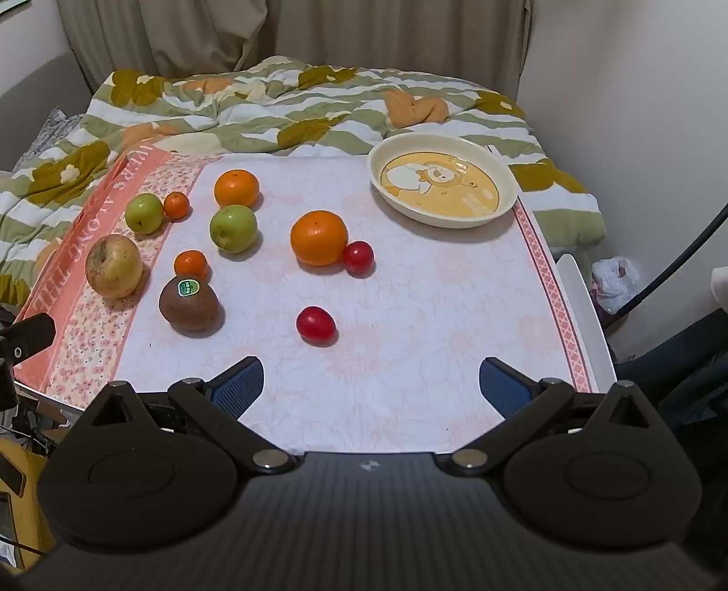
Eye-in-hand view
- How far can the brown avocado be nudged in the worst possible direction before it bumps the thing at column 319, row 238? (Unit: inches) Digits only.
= 3.5
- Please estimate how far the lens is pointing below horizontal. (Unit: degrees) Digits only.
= 56
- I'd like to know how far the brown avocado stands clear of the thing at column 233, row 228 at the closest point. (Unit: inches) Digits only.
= 2.4
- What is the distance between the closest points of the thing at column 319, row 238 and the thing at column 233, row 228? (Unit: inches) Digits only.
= 1.8
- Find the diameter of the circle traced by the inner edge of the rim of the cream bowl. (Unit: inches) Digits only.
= 7.6
